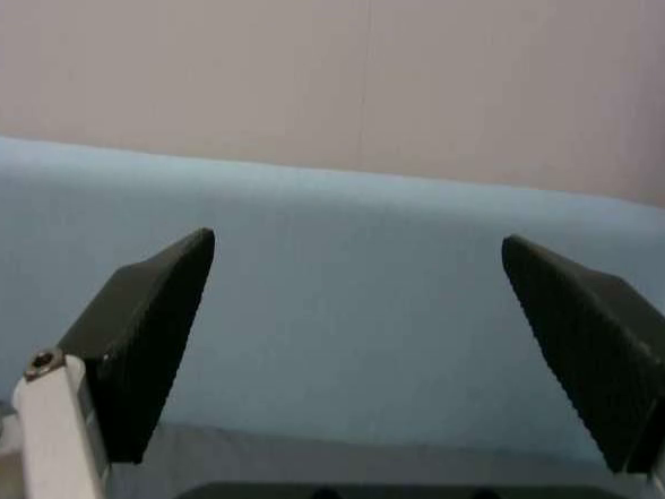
**camera to point (205, 170) distance pls
[1] 17.4 cm
[2] 60.3 cm
[3] 112.1 cm
[4] 32.4 cm**
4

**For this image, determine the depth of point (398, 329).
[1] 9.4 cm
[2] 61.5 cm
[3] 32.9 cm
[4] 17.6 cm**
3

**What's the range from the camera to point (497, 295)?
[1] 32.5 cm
[2] 60.0 cm**
1

**Checking: how far is point (217, 212) from my camera right now?
[1] 64.4 cm
[2] 31.6 cm
[3] 131.4 cm**
2

**Find the distance between point (339, 306) and the camera.
[1] 32.5 cm
[2] 16.3 cm
[3] 8.2 cm**
1

